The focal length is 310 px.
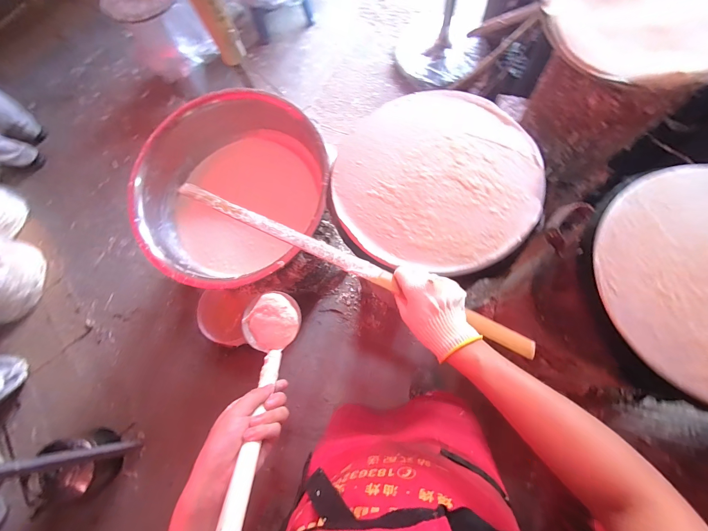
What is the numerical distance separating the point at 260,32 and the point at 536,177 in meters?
1.974

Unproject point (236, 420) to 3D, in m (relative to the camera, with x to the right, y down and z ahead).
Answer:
(-0.127, 0.168, 0.331)

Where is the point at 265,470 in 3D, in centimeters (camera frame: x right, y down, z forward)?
(-34.4, 79.5, 118.7)

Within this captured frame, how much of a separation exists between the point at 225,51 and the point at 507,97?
88.2cm

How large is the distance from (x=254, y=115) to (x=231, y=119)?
7.6 centimetres

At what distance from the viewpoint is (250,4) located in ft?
5.318

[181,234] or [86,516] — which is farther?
[86,516]

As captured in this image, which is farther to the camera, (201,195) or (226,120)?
(226,120)

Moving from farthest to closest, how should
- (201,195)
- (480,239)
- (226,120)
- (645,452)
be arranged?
1. (226,120)
2. (645,452)
3. (480,239)
4. (201,195)

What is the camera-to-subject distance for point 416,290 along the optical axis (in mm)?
409

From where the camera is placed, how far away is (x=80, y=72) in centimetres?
185.6

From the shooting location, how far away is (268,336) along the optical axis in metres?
0.484

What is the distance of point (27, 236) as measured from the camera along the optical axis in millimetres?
1523

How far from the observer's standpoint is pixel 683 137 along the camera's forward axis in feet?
3.076

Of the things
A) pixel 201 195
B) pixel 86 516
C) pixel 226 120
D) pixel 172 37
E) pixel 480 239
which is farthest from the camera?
pixel 172 37

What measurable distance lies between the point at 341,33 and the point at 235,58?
1.227 meters

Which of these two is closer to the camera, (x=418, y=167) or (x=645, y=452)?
(x=418, y=167)

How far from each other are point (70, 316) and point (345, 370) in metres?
1.273

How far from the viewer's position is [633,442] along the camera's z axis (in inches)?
26.49

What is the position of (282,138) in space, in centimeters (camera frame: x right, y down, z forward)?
(-20.7, -36.9, 88.6)

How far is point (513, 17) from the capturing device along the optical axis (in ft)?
2.128

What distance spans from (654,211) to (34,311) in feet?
7.186

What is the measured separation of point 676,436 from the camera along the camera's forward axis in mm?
625
